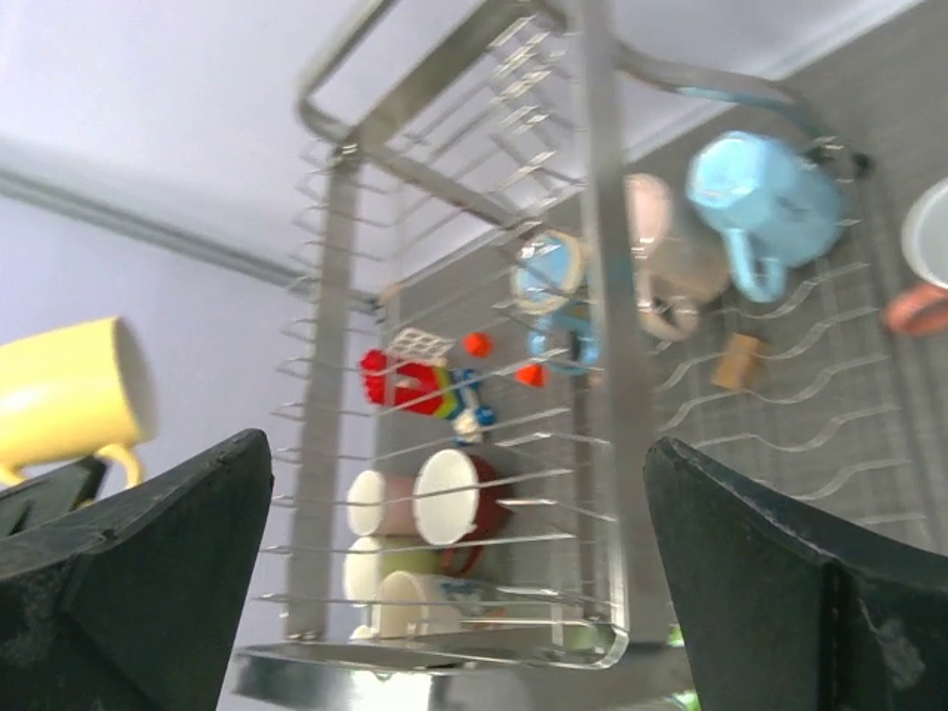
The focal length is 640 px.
(1) From the blue mug near <766, 199>, in which camera directions and by how much does the yellow mug near <46, 400> lie? Left/right, up/down, forward/back please.
(A) left by 0.45 metres, down by 0.14 metres, back by 0.10 metres
(B) right by 0.45 metres, down by 0.14 metres, back by 0.10 metres
(C) left by 0.45 metres, up by 0.14 metres, back by 0.10 metres
(D) right by 0.45 metres, up by 0.14 metres, back by 0.10 metres
Solution: A
(2) Is the width of the blue mug near <766, 199> under 0.1 metres?
(A) No
(B) Yes
Solution: B
